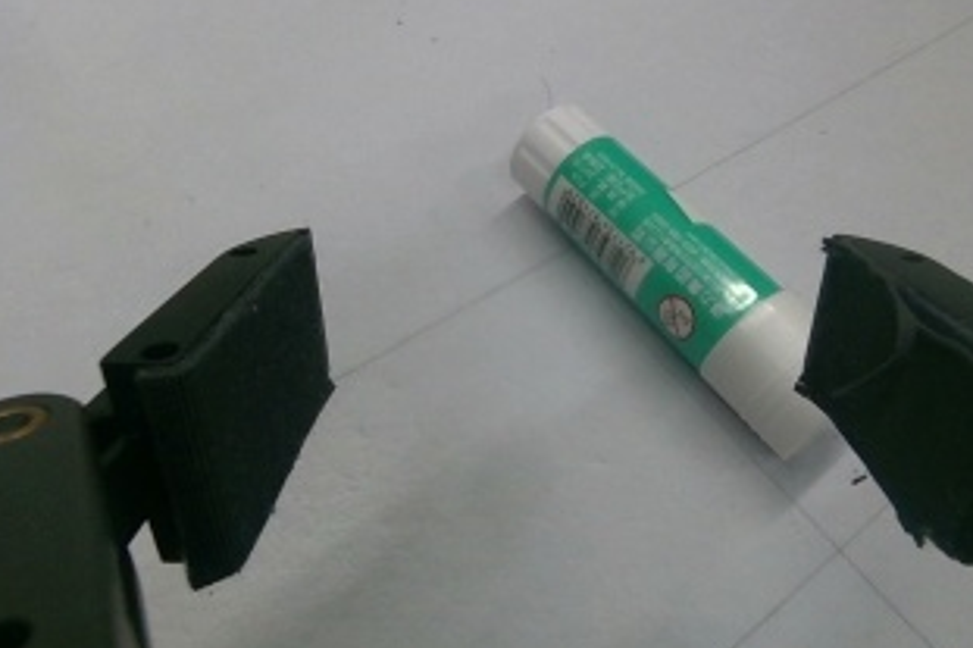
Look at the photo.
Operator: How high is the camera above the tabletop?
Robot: 13.5 centimeters.
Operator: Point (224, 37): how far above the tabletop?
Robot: 0.0 centimeters.
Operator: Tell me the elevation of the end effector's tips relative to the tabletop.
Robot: 4.6 centimeters.
